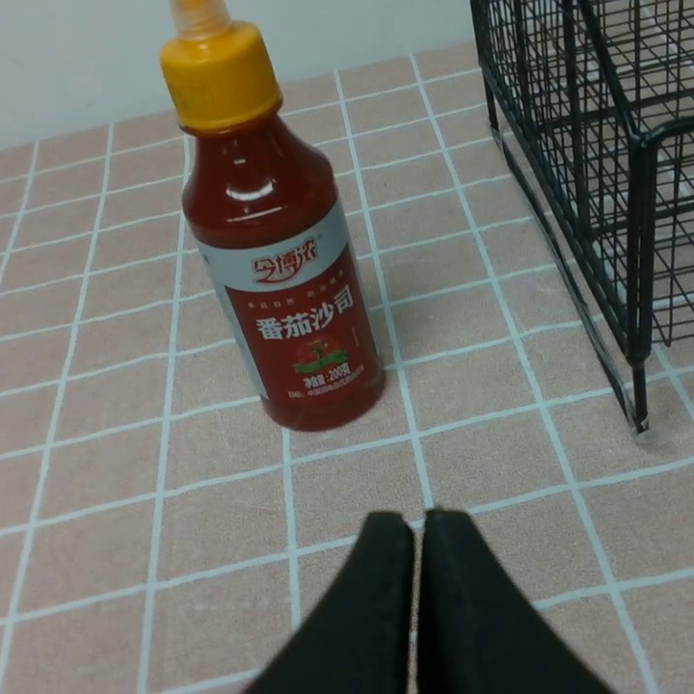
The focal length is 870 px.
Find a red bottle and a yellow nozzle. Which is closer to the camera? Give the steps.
Red bottle: pixel (264, 213), depth ≈ 26.3 cm
Yellow nozzle: pixel (213, 61), depth ≈ 23.9 cm
Depths: 23.9 < 26.3
Answer: yellow nozzle
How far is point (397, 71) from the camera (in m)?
0.55
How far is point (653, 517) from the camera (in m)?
0.28
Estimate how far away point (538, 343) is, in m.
0.35
